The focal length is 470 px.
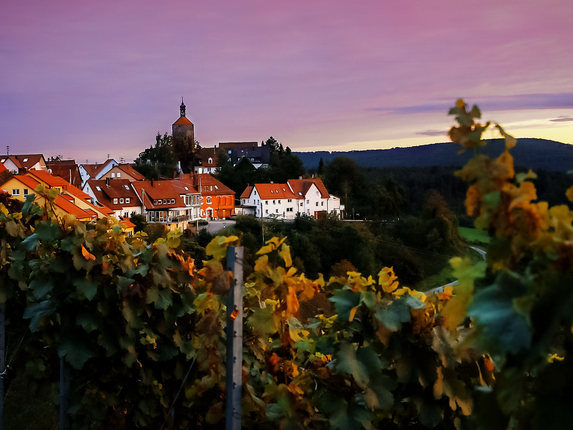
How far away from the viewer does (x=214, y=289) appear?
7.70ft

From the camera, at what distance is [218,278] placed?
2.32m

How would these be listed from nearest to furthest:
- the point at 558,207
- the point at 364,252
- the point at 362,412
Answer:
the point at 558,207
the point at 362,412
the point at 364,252

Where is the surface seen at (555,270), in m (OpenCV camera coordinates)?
(0.67, 0.14, 1.17)

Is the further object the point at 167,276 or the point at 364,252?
the point at 364,252

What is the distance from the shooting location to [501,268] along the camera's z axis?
4.10 ft

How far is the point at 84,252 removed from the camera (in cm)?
400

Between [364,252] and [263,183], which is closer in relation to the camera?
[364,252]

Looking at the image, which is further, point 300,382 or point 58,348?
point 58,348

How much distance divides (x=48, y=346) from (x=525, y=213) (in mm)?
4919

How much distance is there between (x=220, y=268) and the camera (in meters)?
2.42

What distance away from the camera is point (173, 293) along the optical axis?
14.0 feet

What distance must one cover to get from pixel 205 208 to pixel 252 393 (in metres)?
62.3

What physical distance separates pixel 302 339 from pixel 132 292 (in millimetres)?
1485

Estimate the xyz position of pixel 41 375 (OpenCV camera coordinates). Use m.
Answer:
(-2.74, 1.79, 5.35)

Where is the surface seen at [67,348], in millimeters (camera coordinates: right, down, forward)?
(-1878, 1148, 4117)

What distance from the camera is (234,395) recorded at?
240 cm

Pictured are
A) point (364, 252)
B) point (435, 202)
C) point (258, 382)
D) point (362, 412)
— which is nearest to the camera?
point (362, 412)

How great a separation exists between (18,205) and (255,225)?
3930 centimetres

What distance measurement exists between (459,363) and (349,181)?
6785 centimetres

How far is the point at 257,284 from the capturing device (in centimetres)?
281

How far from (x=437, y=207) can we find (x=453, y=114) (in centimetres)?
4551

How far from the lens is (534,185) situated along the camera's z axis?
125cm
